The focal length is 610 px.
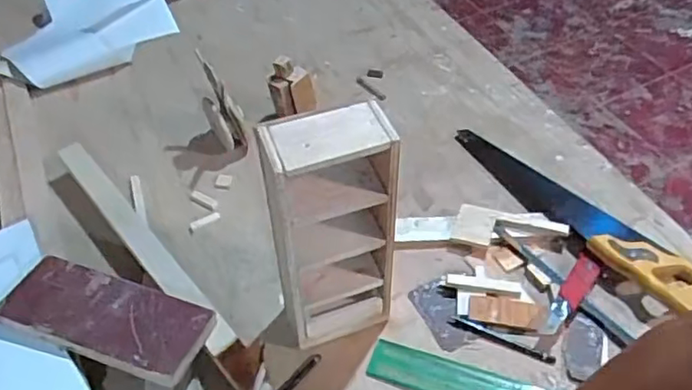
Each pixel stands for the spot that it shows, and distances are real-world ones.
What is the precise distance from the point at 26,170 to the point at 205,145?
263 mm

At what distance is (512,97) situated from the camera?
1.00 metres

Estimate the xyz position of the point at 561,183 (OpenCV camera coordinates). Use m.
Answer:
(0.308, -0.017, 0.856)

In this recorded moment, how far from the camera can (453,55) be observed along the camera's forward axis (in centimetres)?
107.8

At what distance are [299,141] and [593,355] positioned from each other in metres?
0.42

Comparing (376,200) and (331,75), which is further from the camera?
(331,75)

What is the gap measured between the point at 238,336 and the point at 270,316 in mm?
62

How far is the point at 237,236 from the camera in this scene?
816 mm

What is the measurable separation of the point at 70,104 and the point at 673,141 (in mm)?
1545

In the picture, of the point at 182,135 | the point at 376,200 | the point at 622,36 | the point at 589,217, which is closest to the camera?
the point at 376,200

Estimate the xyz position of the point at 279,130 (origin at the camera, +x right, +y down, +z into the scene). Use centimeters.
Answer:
(-5.6, -5.5, 52.1)

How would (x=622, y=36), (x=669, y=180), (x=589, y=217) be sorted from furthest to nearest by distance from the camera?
(x=622, y=36)
(x=669, y=180)
(x=589, y=217)

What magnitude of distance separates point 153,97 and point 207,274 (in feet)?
1.37

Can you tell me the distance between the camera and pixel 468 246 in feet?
2.56

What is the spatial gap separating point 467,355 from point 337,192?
268 mm

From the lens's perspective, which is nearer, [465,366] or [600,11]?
[465,366]

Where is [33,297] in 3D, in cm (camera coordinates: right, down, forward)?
(-34.3, 11.2, 68.6)

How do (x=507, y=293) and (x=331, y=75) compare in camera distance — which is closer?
(x=507, y=293)

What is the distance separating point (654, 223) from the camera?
2.639 ft

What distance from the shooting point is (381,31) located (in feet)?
3.79

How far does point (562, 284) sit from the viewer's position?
0.72m

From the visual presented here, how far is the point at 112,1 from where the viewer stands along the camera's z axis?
1237 mm

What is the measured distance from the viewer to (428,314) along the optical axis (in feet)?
2.38
